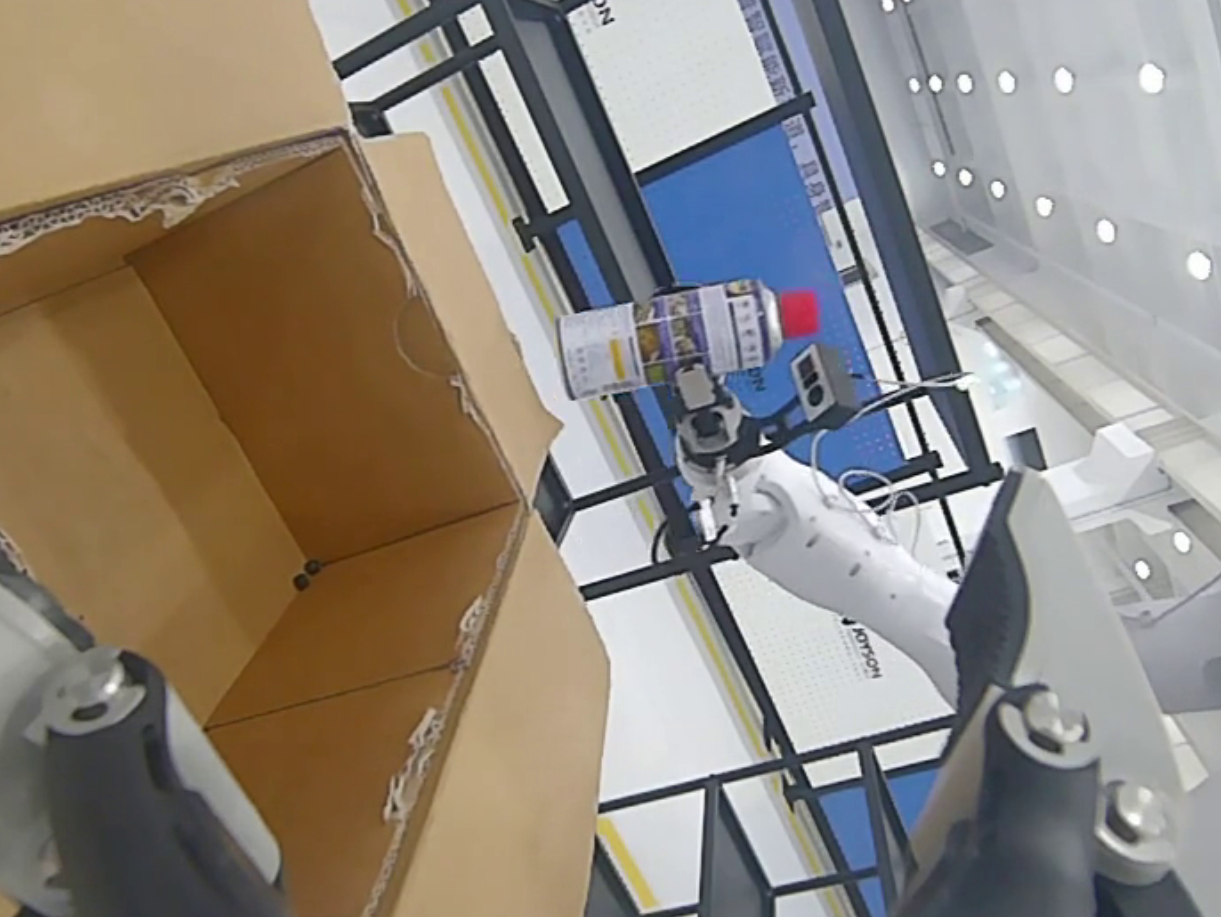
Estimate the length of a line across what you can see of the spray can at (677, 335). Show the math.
True size ≈ 19.3 cm
Opposite edges: (562, 358), (817, 309)
Size in the image = √((817 − 562)² + (358 − 309)²) = 260 px
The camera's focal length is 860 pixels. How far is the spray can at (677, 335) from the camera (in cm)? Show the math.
Distance from the camera = focal length × true size / size in the image = 860 × 19.3 / 260 = 63.8 cm
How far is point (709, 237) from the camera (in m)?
3.13
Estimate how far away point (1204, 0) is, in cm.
428.9
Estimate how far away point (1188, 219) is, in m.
4.99
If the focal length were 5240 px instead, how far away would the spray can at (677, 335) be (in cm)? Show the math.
Distance from the camera = focal length × true size / size in the image = 5240 × 19.3 / 260 = 389.0 cm
